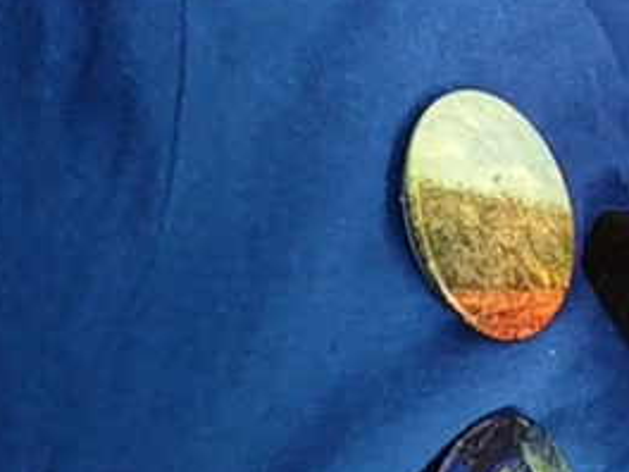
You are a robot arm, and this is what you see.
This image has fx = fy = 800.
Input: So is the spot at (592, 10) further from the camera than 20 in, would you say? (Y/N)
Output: N.
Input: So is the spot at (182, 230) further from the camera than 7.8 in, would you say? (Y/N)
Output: N.
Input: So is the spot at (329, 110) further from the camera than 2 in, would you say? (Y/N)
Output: Y.
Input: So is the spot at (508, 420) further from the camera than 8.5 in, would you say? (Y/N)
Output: N.
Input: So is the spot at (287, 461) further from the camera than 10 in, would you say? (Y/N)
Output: N.
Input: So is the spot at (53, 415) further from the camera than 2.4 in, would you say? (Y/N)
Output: Y.
